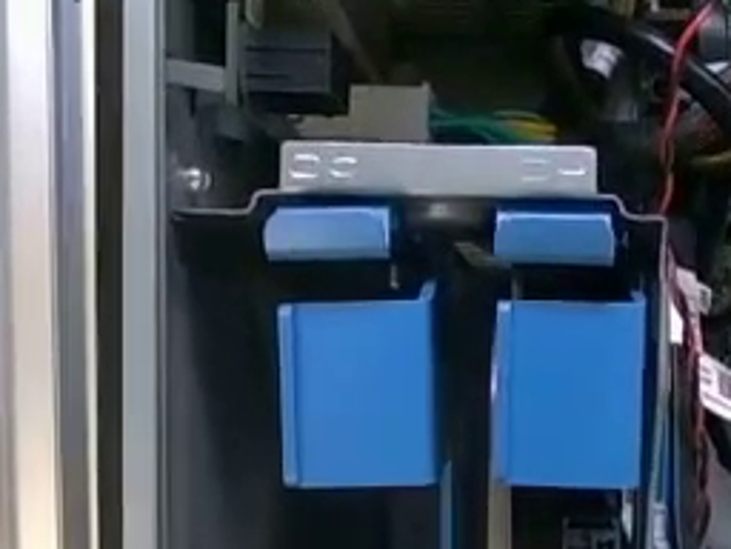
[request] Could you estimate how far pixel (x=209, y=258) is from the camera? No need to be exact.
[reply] Around 7 inches.
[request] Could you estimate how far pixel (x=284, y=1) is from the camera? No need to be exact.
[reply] Around 8 inches.
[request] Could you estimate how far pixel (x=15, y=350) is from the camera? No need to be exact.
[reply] Around 13 inches.
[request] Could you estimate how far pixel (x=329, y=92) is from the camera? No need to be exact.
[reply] Around 7 inches.
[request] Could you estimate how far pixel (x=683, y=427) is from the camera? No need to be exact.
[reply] Around 9 inches.
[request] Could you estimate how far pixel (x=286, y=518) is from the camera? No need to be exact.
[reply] Around 9 inches.
